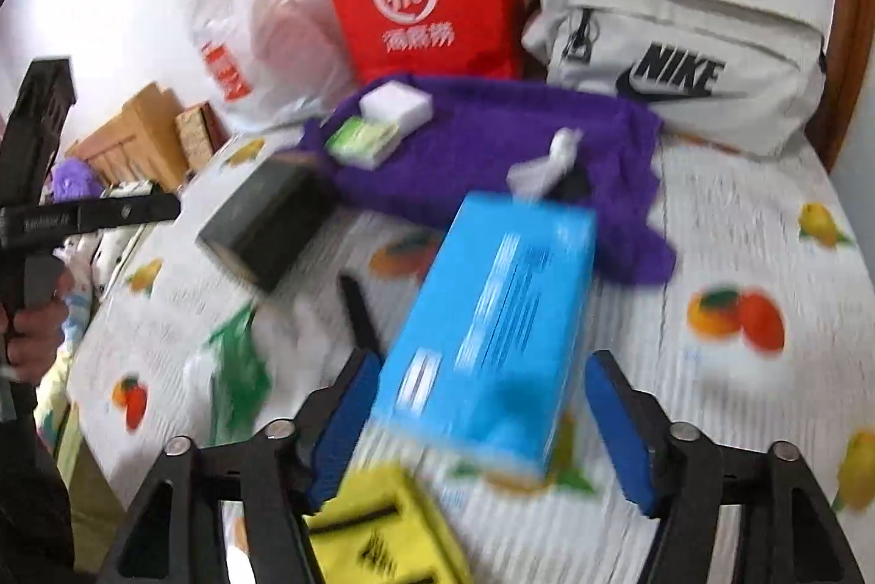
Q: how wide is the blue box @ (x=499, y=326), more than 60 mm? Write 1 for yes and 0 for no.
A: 1
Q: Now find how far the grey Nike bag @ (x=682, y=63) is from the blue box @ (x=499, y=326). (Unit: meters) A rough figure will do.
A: About 0.32 m.
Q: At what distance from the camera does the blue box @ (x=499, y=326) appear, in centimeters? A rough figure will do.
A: About 18 cm.
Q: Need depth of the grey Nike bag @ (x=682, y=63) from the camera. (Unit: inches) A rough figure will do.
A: About 12 in.
